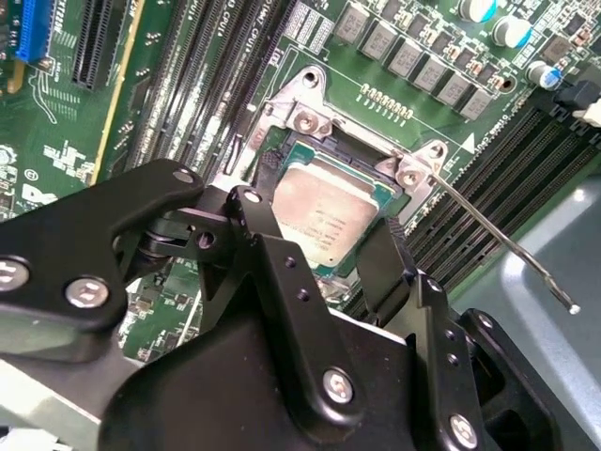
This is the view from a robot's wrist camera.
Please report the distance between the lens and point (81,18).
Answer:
roughly 4.7 in
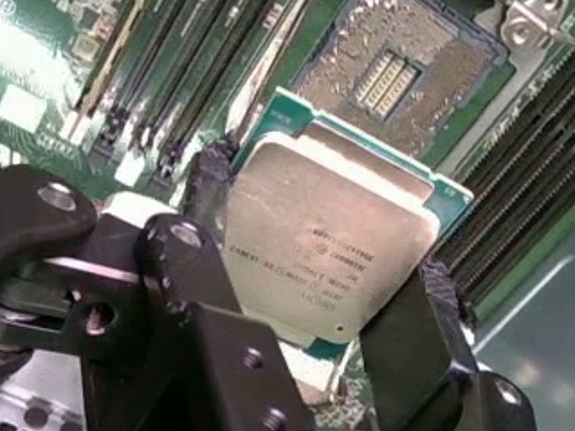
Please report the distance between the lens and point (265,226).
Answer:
roughly 5.6 in
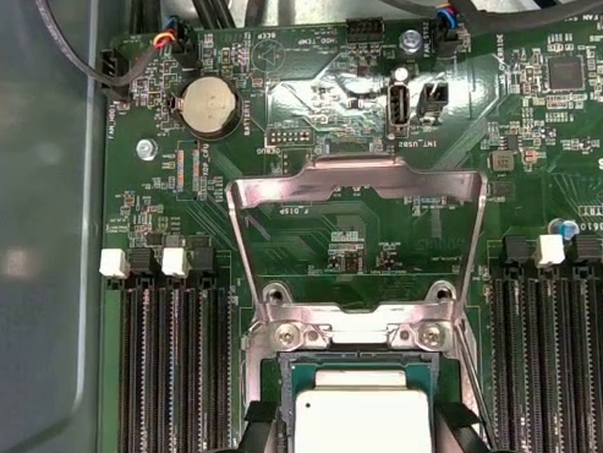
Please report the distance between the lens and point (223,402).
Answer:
roughly 6.5 in
